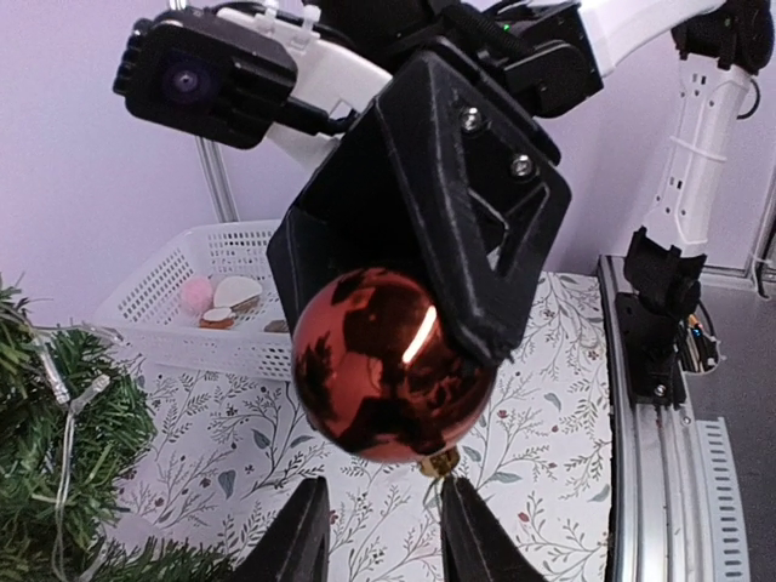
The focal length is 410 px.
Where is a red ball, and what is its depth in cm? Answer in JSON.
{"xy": [386, 387], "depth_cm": 7.7}
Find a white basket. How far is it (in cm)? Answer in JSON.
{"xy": [143, 308], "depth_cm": 52.9}
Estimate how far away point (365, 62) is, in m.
0.135
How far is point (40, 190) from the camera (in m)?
0.446
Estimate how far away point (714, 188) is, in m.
0.301
